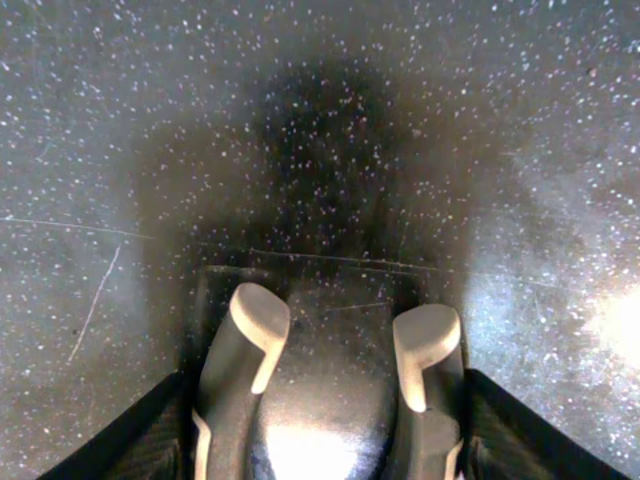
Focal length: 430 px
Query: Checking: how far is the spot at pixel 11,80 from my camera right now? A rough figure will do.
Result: Maybe 3 in.
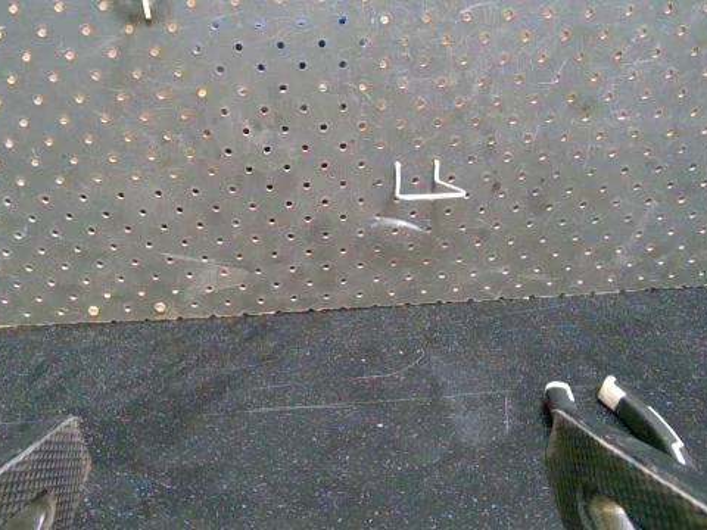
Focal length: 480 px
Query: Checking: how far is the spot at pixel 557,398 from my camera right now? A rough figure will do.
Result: Maybe 12 in.
